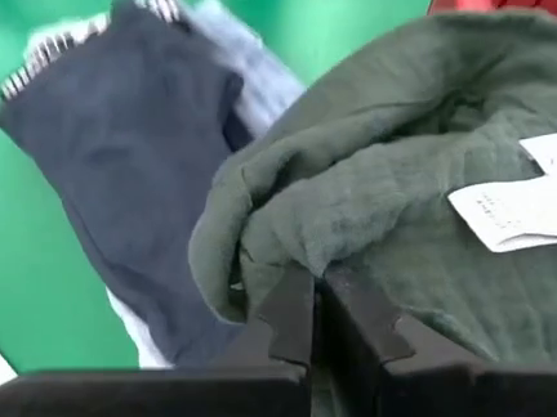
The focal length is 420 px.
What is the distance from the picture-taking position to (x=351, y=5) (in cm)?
48.7

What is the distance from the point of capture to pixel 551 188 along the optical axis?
0.123 metres

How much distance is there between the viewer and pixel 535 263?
120 millimetres

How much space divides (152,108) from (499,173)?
30.8 centimetres

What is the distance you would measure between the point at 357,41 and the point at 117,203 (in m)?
0.316

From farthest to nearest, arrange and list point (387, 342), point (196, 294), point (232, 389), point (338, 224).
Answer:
1. point (196, 294)
2. point (338, 224)
3. point (387, 342)
4. point (232, 389)

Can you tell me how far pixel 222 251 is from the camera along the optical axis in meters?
0.113

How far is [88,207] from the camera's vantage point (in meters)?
0.349

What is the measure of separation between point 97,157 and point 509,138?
0.325 metres

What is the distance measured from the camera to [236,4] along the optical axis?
48.6cm

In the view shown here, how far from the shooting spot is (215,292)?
0.112 meters

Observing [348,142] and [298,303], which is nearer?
[298,303]

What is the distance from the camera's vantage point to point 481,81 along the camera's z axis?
0.513ft

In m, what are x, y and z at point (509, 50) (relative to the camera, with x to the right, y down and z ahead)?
(0.085, -0.058, 0.155)

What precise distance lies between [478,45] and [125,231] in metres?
0.285

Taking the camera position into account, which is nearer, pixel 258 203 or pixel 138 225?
pixel 258 203

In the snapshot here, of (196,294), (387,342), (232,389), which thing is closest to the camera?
(232,389)

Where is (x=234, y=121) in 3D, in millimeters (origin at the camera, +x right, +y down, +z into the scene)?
(-41, -78, 378)

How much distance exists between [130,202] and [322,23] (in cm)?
30.0

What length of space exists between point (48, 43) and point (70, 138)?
4.68 inches

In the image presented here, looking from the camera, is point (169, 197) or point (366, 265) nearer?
point (366, 265)

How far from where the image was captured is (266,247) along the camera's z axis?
0.109m

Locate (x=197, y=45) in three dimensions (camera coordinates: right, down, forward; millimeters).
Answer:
(-72, -145, 372)
